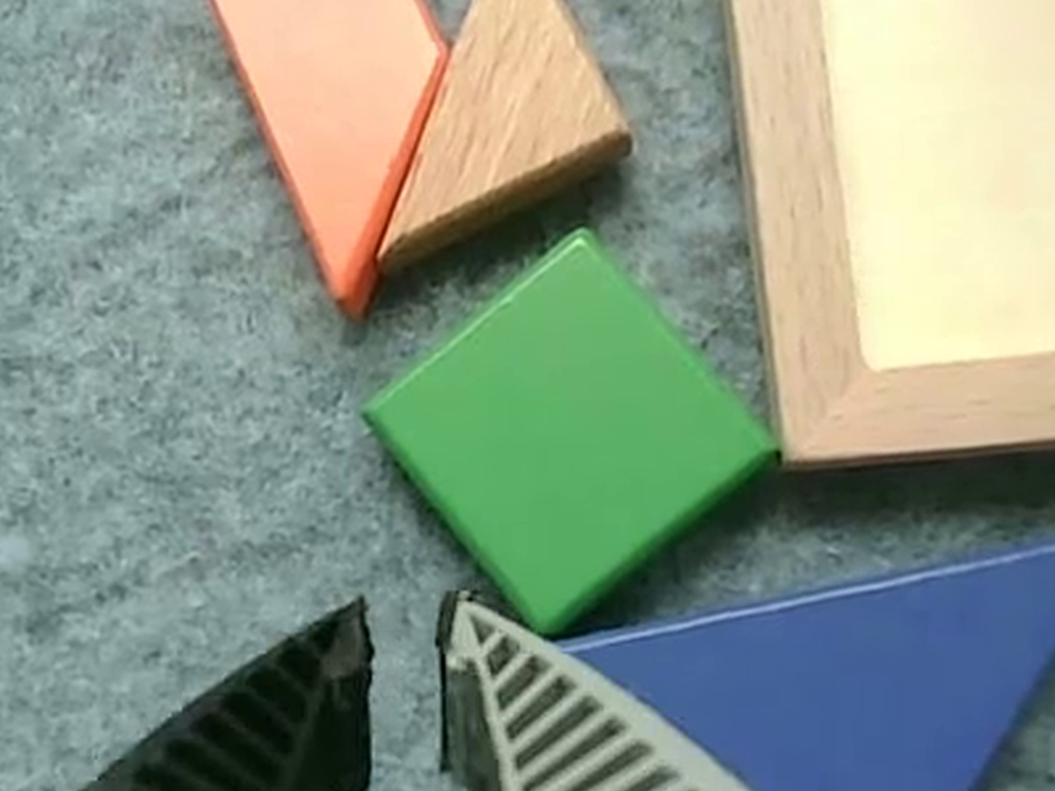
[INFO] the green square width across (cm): 3
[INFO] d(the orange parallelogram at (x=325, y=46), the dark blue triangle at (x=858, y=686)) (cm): 10
